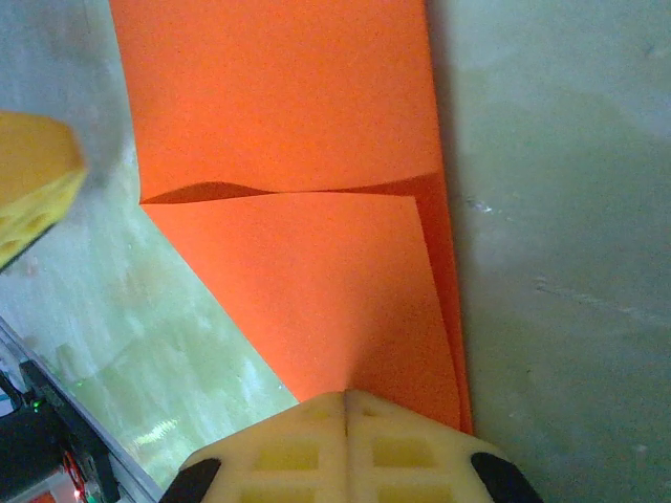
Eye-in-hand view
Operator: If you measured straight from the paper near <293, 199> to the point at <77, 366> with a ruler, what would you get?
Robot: About 0.271 metres
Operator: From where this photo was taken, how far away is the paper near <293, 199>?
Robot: About 0.086 metres
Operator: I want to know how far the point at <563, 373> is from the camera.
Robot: About 0.061 metres
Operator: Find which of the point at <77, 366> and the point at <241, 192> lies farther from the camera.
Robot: The point at <77, 366>
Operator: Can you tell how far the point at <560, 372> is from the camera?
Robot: About 0.061 metres
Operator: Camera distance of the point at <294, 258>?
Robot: About 0.091 metres
